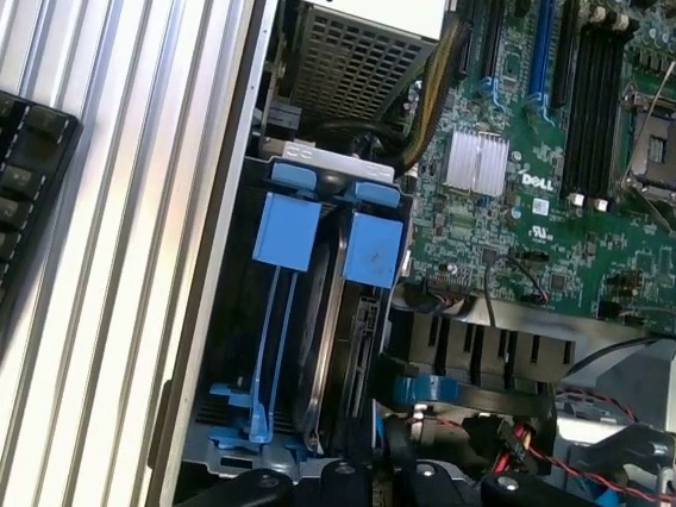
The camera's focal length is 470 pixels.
From the viewpoint of this photo, the disk at (324, 343) is 183 mm away.
The image puts the spot at pixel (534, 66) at a depth of 349 mm.
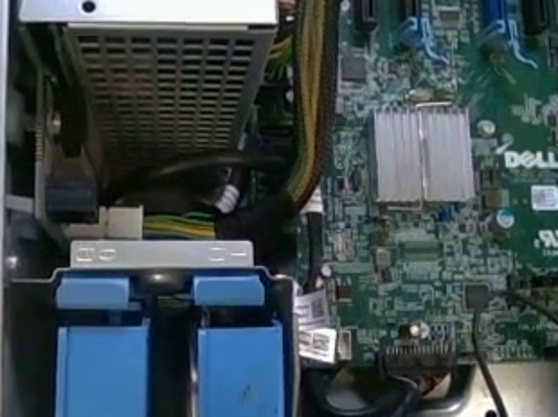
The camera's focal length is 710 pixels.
From the viewpoint of this photo, the spot at pixel (519, 212) is 332 mm away.
The image puts the spot at pixel (148, 40) at a depth of 179 mm.
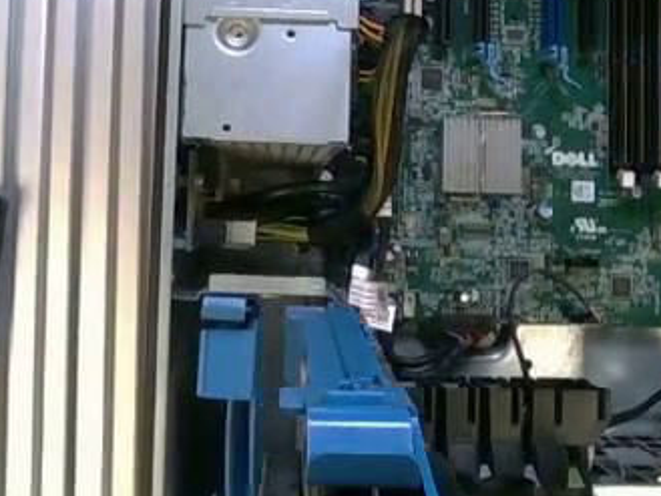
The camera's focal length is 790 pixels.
From the viewpoint of this photo, the spot at pixel (493, 231) is 444 mm away.
The image puts the spot at pixel (402, 67) at a depth of 357 mm.
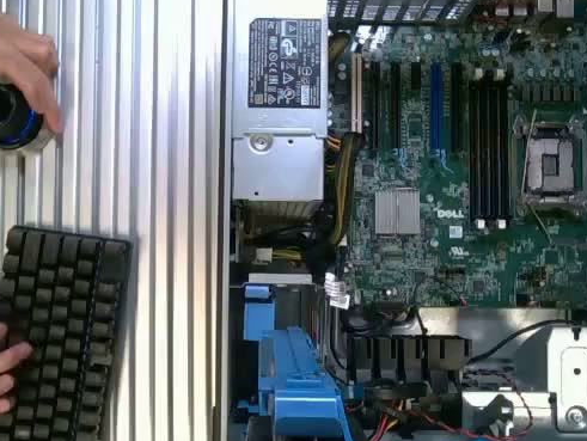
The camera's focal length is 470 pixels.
From the viewpoint of this photo, the spot at pixel (501, 59) is 488 mm away.
The image puts the knob at (6, 114) at a depth of 426 mm.
